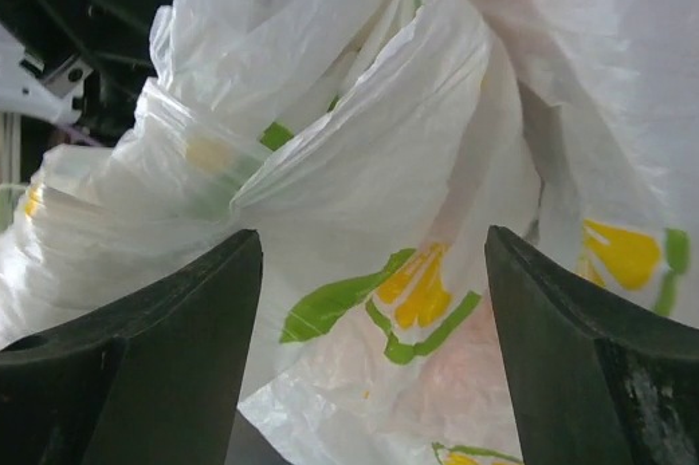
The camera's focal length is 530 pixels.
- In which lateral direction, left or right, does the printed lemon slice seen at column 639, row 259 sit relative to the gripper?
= right
